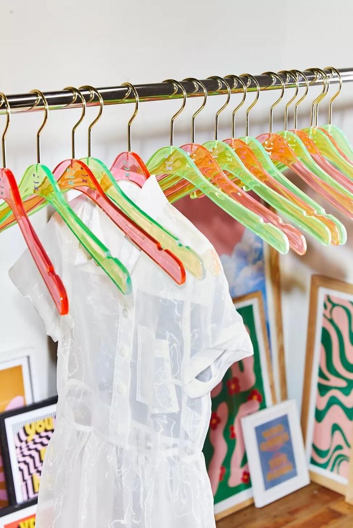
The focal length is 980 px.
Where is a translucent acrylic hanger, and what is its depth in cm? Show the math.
Location: (138, 177)
Opposite edges: (97, 91), (199, 279)
Span in the image = √((199 − 97)² + (279 − 91)²) = 214 px
Physical span ≈ 29.2 cm
Depth = focal length × physical span ÷ span in the image = 980 × 29.2 ÷ 214 = 133.7 cm
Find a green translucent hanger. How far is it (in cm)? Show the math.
Location: (55, 197)
Opposite edges: (33, 90), (123, 292)
Span in the image = √((123 − 33)² + (292 − 90)²) = 221 px
Physical span ≈ 29.6 cm
Depth = focal length × physical span ÷ span in the image = 980 × 29.6 ÷ 221 = 131.3 cm
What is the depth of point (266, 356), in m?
2.235
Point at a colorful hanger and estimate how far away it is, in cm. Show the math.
Location: (133, 208)
Opposite edges: (81, 87), (198, 278)
Span in the image = √((198 − 81)² + (278 − 87)²) = 224 px
Physical span ≈ 30.2 cm
Depth = focal length × physical span ÷ span in the image = 980 × 30.2 ÷ 224 = 132.1 cm
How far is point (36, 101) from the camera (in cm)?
130.7
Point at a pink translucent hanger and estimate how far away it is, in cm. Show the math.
Location: (231, 185)
Opposite edges: (185, 79), (299, 253)
Span in the image = √((299 − 185)² + (253 − 79)²) = 208 px
Physical span ≈ 30.9 cm
Depth = focal length × physical span ÷ span in the image = 980 × 30.9 ÷ 208 = 145.6 cm
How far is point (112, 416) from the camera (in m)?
1.413
